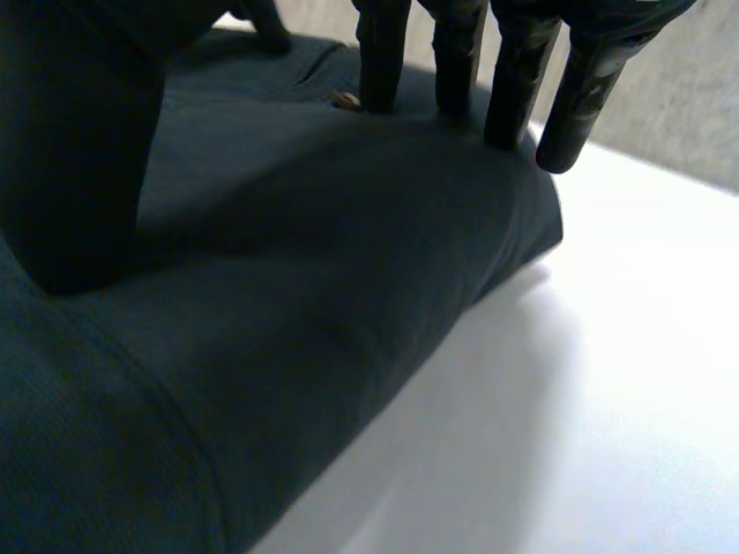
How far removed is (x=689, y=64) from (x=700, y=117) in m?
0.054

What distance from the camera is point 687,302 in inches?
13.40

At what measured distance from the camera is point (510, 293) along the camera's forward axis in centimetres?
32.7

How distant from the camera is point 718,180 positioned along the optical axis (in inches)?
18.47

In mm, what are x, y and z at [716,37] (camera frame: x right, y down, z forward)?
(340, -229, 437)

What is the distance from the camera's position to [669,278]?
1.173ft

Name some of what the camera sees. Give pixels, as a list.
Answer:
- shorts [290,266]

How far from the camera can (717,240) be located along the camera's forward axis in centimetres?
39.9

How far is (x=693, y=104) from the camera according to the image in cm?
46.4

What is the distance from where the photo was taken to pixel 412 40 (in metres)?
0.650

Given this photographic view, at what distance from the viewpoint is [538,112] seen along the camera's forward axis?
567 mm

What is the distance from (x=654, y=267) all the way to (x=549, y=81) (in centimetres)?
29.1

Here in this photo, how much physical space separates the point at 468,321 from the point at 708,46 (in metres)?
0.394

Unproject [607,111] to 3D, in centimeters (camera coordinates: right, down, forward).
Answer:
(27.8, -18.6, 51.7)
